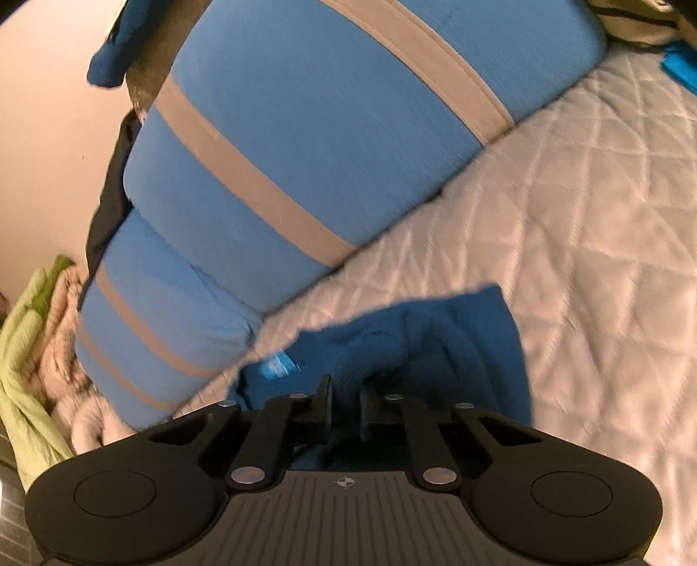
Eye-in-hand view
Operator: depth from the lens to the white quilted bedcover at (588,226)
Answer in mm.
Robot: 157 mm.
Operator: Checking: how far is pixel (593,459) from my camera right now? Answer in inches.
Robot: 2.0 in.
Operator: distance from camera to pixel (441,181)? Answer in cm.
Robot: 29.1 cm.
